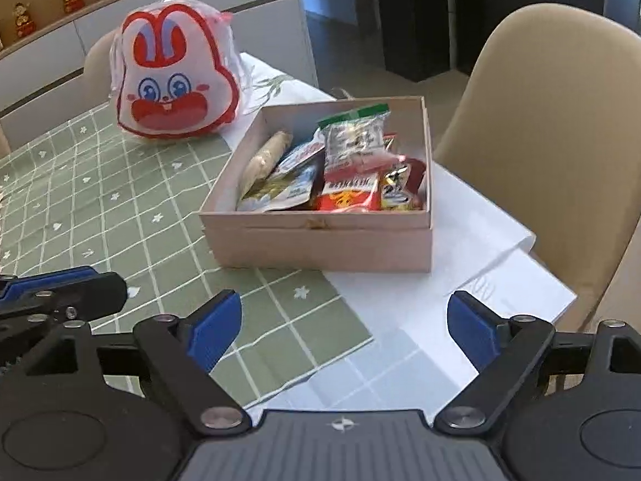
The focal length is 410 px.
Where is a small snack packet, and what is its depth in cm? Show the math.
Location: (357, 193)
Endpoints: (321, 195), (379, 192)
Span in pixels = √((379 - 321)² + (195 - 192)²) = 58 px
Real span ≈ 5.5 cm
Depth = focal length · real span / span in pixels = 410 · 5.5 / 58 = 38.9 cm
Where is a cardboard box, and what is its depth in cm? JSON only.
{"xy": [299, 241], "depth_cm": 34.0}
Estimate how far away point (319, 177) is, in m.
0.399
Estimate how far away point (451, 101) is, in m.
2.172
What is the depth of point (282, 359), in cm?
29.6
